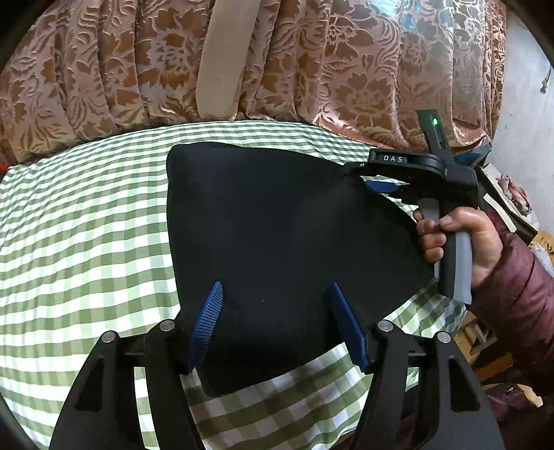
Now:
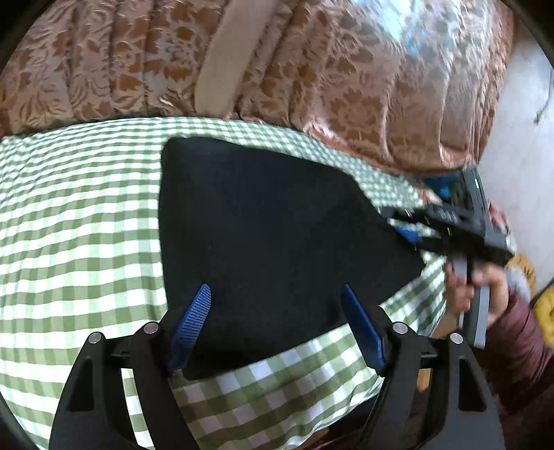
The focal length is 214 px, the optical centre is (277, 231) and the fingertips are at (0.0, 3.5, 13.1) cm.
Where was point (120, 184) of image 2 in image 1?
[128, 200]
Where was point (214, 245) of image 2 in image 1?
[227, 255]
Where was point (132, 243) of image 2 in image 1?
[144, 260]
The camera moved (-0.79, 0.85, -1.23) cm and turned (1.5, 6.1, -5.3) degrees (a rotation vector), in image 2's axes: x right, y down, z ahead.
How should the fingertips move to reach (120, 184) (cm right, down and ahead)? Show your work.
Match in image 1: (128, 200)
Lens distortion: too large to triangulate
Depth ≈ 21.6 cm
Right of the camera ≈ -20.2 cm
Down from the camera ≈ -6.0 cm
From the fingertips = (right, down, depth) − fingertips = (-20.2, -6.0, 21.6) − (0.0, 3.5, 13.1) = (-20.2, -9.5, 8.5) cm
Is that point where the fingertips would close? no
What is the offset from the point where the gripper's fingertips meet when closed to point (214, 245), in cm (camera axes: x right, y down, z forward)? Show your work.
Match in image 1: (227, 255)
Lens distortion: small
Corrected for the turn = (227, 255) rotated by (-1.5, -6.1, 5.3) degrees = (200, 256)
Shift in x = 200 − 214 = -14 px
Pixels from centre = 200 − 277 = -77 px
Depth = (focal length × move right − pixels from centre × move ahead) ÷ shift = (214 × (-0.79) − (-77) × (-1.23)) ÷ (-14) = (-169.06 − 94.71) ÷ (-14) = -263.77 ÷ (-14) = 18.8 cm
Right of the camera = (x − centre x) × depth ÷ focal length = (214 − 277) × 18.8 ÷ 214 = -5.5 cm
Down from the camera = (y − centre y) × depth ÷ focal length = (245 − 231) × 18.8 ÷ 214 = 1.2 cm
From the fingertips = (right, down, depth) − fingertips = (-5.5, 1.2, 18.8) − (0.0, 3.5, 13.1) = (-5.5, -2.3, 5.7) cm
Is that point where the fingertips would close? no
